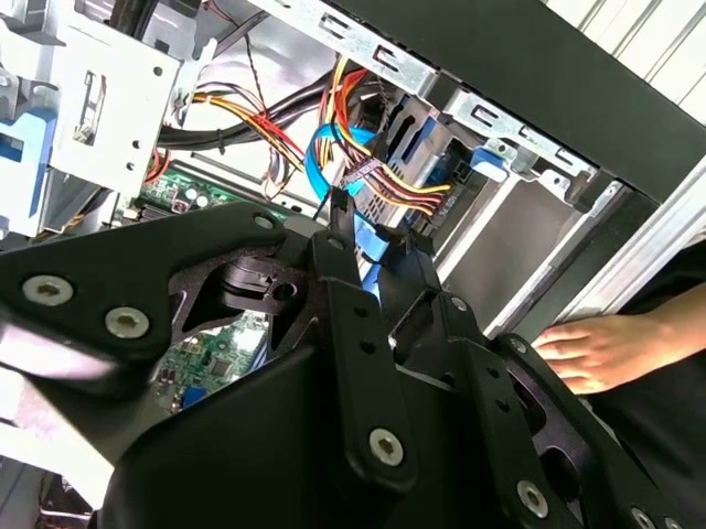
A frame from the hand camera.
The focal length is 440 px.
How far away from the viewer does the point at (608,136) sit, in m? 0.188 m
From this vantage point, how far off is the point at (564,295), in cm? 23.5 cm
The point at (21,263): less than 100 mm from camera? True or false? true
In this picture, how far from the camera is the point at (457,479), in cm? 7.2 cm
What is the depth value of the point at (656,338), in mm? 454 mm
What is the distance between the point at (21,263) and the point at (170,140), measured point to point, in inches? 8.1 in
